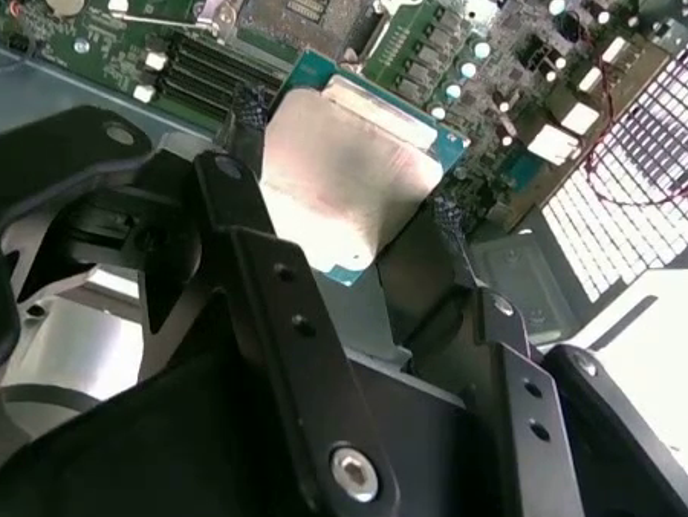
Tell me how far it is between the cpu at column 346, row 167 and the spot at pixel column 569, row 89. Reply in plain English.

Straight line: 23.1cm.

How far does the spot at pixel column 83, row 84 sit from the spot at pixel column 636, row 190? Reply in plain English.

About 28.5cm.

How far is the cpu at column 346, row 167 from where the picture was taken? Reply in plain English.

Roughly 14.3cm.

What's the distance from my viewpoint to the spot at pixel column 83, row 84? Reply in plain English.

31.5cm or so.

